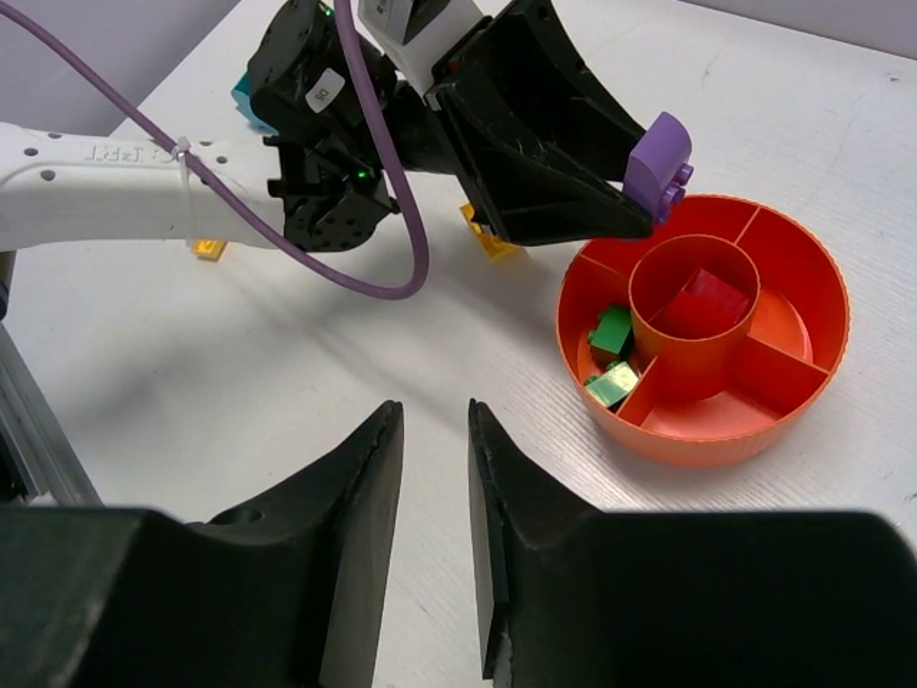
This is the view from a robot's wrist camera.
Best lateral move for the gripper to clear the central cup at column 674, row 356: left.
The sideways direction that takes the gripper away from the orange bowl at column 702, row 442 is left.
